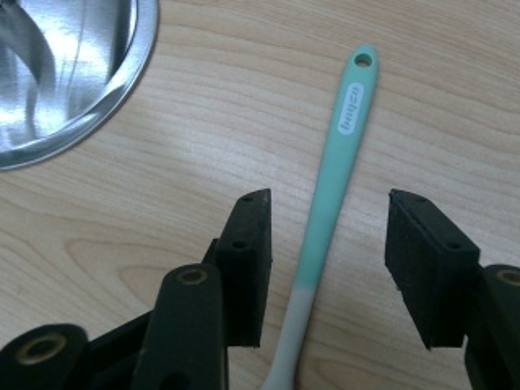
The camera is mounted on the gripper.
From the image, the width of the mint-green utensil handle near (351, 103) is estimated at 13 mm.
The real-world length of the mint-green utensil handle near (351, 103) comes to approximately 109 mm.
The mint-green utensil handle near (351, 103) is at a depth of 154 mm.
